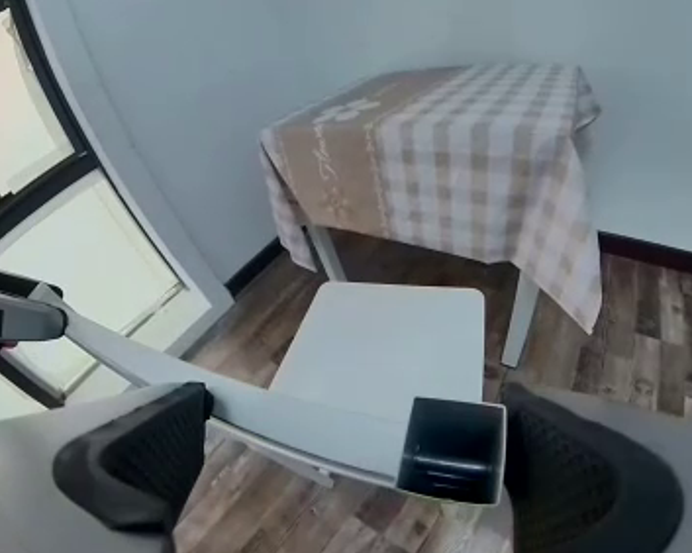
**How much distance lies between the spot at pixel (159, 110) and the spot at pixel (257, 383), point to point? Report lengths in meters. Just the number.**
1.095

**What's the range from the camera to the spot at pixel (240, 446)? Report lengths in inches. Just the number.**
36.7

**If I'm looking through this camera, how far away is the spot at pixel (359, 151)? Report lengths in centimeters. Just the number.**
61.1

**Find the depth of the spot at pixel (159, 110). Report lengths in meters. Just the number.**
0.924

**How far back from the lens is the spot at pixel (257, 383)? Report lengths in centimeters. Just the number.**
109.2

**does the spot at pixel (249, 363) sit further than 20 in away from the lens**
yes

